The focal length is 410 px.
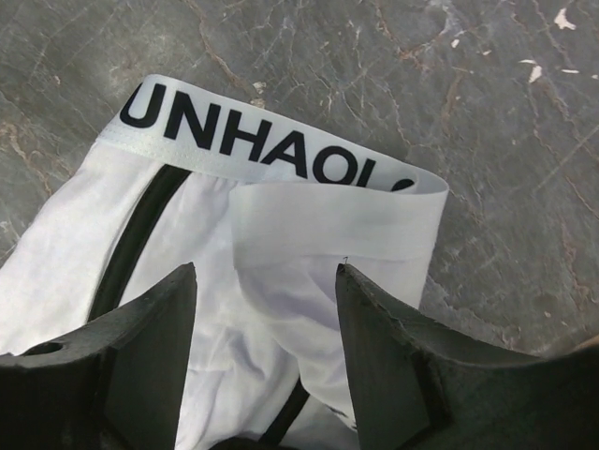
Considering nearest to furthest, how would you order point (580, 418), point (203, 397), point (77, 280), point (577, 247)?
point (580, 418) → point (77, 280) → point (203, 397) → point (577, 247)

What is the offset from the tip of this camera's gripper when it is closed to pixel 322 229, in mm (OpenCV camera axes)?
(22, -16, 18)

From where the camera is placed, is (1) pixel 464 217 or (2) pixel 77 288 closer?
(2) pixel 77 288

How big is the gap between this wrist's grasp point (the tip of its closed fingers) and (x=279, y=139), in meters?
0.054

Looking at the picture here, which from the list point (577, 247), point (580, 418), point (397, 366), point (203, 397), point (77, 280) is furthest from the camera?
point (577, 247)

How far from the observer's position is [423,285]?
0.635 ft

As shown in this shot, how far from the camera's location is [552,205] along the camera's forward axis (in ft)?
0.686

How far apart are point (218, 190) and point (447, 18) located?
0.125 meters

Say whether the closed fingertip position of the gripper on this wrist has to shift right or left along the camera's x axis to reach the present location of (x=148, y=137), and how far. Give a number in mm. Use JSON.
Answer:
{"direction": "left", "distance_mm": 43}

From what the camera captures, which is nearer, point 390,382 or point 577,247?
point 390,382

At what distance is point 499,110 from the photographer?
0.194 meters

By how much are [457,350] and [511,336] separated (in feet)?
0.566

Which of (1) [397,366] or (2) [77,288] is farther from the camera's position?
(2) [77,288]

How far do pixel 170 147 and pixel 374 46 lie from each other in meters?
0.098

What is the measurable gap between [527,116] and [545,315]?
0.342ft

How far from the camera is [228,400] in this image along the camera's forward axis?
0.190m

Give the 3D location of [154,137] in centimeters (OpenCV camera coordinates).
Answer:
(-5.3, -3.2, 14.4)

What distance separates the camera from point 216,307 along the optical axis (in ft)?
0.602

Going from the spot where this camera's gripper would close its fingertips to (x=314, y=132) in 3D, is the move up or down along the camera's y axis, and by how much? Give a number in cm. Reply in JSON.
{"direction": "up", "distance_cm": 5.5}

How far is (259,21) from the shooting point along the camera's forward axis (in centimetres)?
16.6

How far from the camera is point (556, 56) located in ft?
0.634

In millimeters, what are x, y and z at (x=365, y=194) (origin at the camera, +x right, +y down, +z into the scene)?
(26, -12, 166)

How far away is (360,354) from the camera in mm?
110

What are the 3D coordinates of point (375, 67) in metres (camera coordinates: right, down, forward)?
(0.033, -0.069, 0.179)

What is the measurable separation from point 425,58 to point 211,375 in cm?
17.3

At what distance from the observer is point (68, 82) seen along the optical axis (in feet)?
0.516

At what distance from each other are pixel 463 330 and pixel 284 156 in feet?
0.432
